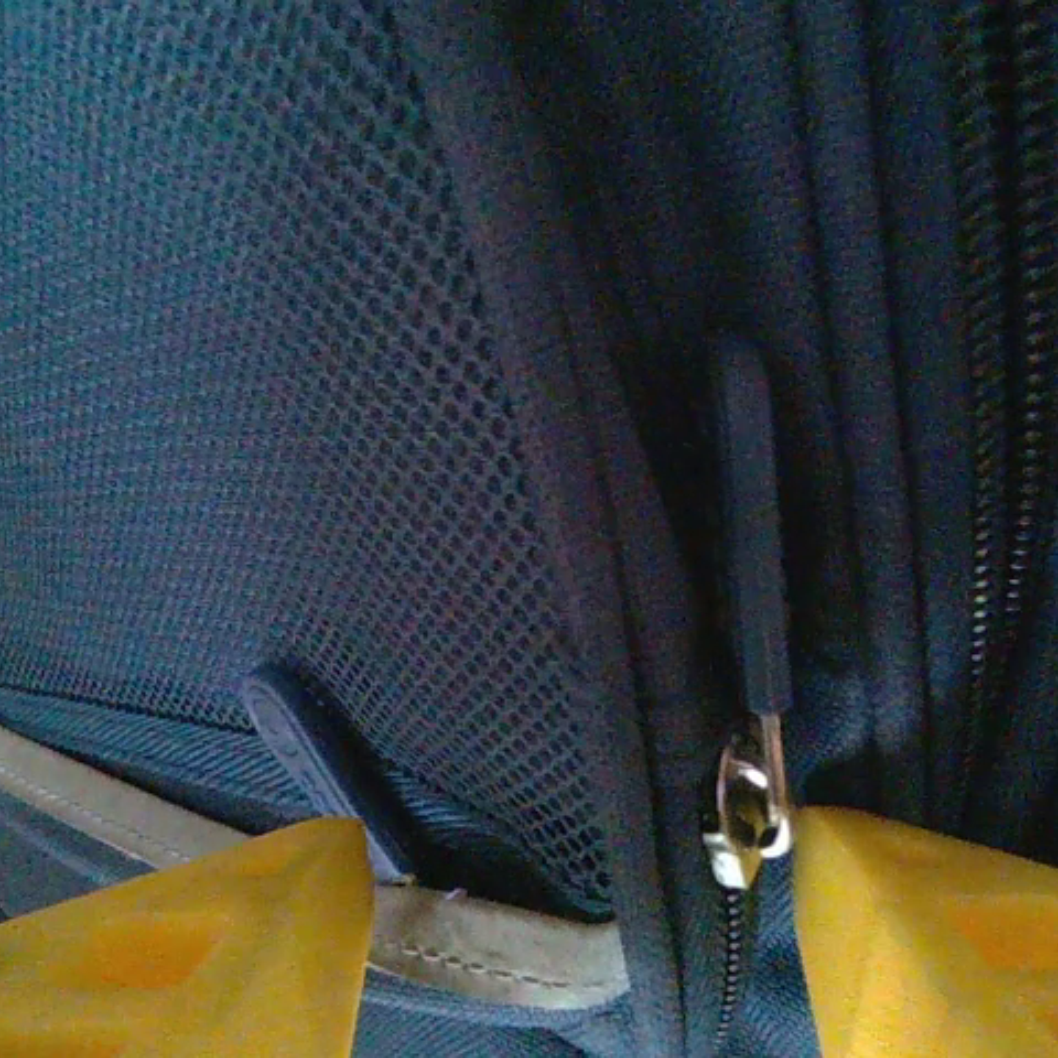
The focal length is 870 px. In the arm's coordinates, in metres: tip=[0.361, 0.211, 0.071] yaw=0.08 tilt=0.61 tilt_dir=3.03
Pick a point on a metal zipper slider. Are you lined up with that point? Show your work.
Metal zipper slider: at (748, 807)
Spot straight below the gripper: (578, 859)
Offset right in the picture ≈ 0.016 m
Offset up in the picture ≈ 0.010 m
Picture right, in the arm's axes = (cos(yaw), sin(yaw)) = (cos(0.08), sin(0.08)) = (0.997, 0.080)
Picture up, in the arm's axes = (-sin(yaw), cos(yaw)) = (-0.080, 0.997)
Move = offset right · picture right + offset up · picture up = 0.016 · (0.997, 0.080) + 0.010 · (-0.080, 0.997) = (0.015, 0.011) m
Target = tip + move = (0.361, 0.211) + (0.015, 0.011) = (0.376, 0.222) m
Length of the move = √(0.015² + 0.011²) = 0.019 m
Lined up (within 0.02 m)? 0.019 < 0.02, so yes
